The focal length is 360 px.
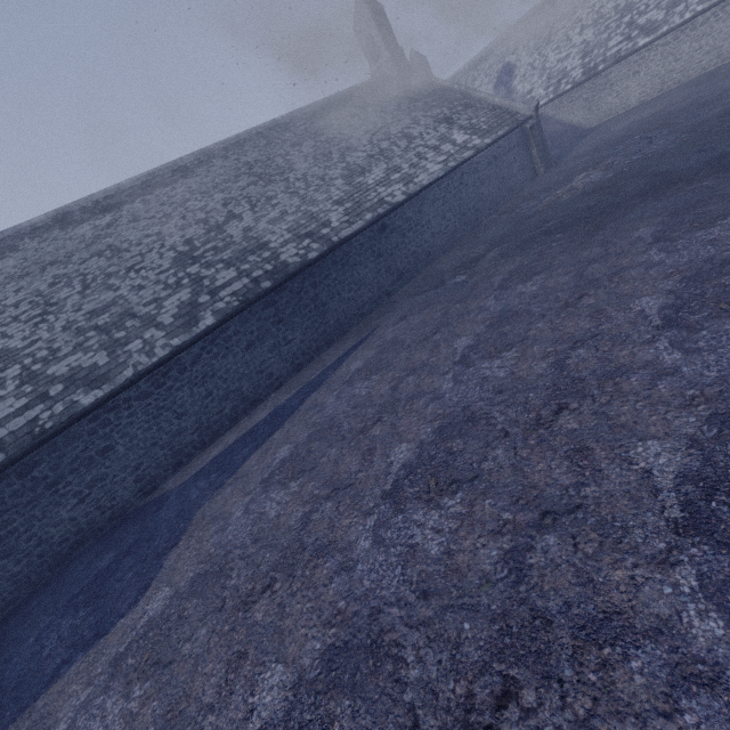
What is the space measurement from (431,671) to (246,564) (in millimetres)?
3474

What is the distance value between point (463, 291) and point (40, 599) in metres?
13.0

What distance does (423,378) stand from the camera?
7.72 metres

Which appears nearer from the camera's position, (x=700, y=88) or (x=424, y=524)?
(x=424, y=524)

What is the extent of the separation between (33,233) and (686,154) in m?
21.8

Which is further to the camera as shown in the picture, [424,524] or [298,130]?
[298,130]

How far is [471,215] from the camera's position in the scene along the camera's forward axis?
17.2 m

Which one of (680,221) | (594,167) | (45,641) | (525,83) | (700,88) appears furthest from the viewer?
(525,83)

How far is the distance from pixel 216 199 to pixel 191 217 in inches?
54.9

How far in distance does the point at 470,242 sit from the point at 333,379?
9.29 metres

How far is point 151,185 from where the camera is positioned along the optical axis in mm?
15242

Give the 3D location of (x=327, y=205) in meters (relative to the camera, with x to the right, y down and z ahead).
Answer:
(-1.46, -6.25, 14.33)

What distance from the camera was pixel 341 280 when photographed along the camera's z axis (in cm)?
1342

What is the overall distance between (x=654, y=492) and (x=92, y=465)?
11.6 m

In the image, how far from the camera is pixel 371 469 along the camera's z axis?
6051mm

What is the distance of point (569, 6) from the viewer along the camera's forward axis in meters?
25.7

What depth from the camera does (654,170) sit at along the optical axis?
11.1 m

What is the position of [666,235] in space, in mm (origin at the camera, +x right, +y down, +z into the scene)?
(6167, -2646, 7461)

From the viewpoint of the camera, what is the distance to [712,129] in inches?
454

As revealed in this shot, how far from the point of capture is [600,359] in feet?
17.8

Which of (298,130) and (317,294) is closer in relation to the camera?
(317,294)

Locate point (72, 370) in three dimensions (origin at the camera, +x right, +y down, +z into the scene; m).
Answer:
(-7.89, 0.14, 9.84)

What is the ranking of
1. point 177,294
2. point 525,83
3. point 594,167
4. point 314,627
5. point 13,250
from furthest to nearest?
1. point 525,83
2. point 594,167
3. point 13,250
4. point 177,294
5. point 314,627
